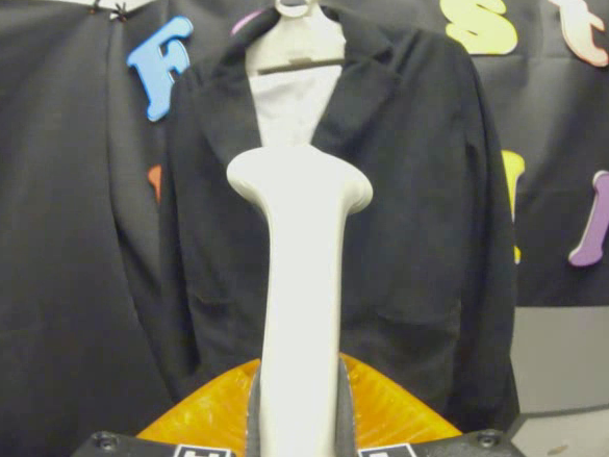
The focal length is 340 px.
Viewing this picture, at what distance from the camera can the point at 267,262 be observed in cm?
38.4

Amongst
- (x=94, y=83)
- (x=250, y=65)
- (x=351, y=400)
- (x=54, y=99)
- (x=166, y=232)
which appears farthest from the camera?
(x=94, y=83)

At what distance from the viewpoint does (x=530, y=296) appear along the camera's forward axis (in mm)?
699

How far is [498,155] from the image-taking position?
0.326 meters

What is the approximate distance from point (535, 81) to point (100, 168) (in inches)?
47.57

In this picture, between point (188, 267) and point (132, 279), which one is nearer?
point (188, 267)

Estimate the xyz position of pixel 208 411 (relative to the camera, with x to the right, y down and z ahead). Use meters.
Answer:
(-0.031, 0.067, 0.089)

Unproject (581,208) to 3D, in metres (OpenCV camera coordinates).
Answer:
(0.684, -0.055, 0.613)

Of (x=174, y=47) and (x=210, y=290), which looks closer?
(x=210, y=290)

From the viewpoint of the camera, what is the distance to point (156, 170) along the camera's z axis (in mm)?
868

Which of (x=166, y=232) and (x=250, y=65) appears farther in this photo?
(x=166, y=232)

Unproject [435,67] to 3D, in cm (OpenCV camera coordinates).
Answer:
(14.9, -20.9, 31.7)

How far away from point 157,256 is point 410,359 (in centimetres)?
77.6

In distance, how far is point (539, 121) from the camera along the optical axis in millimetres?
599

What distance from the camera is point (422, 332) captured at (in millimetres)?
353

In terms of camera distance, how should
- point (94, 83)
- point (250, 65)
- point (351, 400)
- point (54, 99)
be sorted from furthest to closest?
point (94, 83)
point (54, 99)
point (250, 65)
point (351, 400)

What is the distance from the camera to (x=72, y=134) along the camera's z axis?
0.756 m

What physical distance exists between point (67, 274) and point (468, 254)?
0.951 meters

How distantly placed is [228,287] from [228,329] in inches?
2.79

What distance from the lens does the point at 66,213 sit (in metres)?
0.760

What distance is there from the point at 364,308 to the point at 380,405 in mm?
274

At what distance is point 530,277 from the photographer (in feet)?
2.268

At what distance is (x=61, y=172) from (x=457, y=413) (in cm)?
109.1
